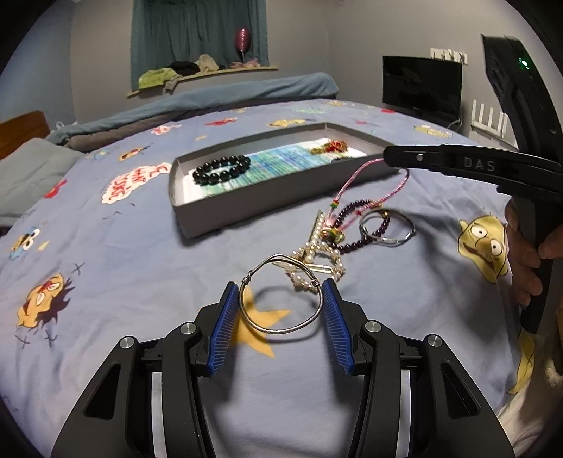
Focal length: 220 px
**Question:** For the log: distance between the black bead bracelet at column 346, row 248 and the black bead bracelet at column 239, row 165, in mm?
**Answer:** 206 millimeters

